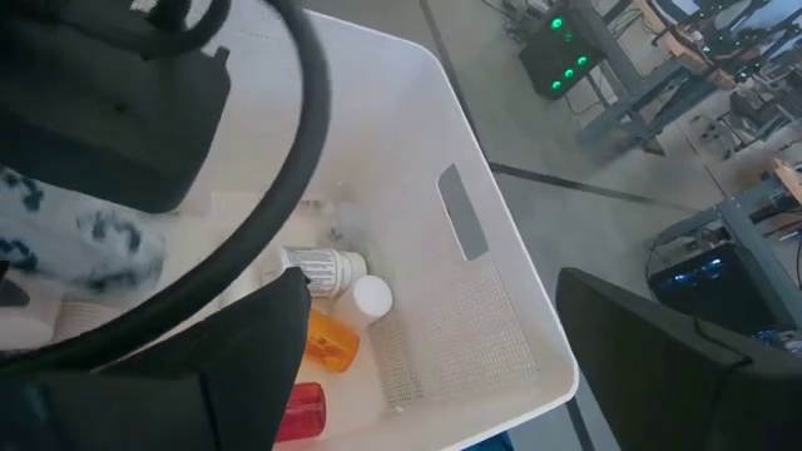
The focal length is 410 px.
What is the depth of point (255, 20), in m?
0.293
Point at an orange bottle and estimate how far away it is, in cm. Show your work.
Location: (332, 345)
Endpoints: (319, 364), (339, 320)
Size in pixels = sqrt((339 - 319)^2 + (364 - 320)^2) = 48 px
Physical size ≈ 4.3 cm
Depth = focal length * physical size / size in pixels = 410 * 4.3 / 48 = 36.7 cm
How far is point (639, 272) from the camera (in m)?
2.459
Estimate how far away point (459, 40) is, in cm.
283.6
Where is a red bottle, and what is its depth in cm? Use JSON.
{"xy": [301, 407], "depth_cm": 32.9}
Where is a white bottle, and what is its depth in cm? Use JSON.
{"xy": [328, 266], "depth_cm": 38.7}
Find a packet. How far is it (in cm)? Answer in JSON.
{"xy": [75, 238], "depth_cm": 19.5}
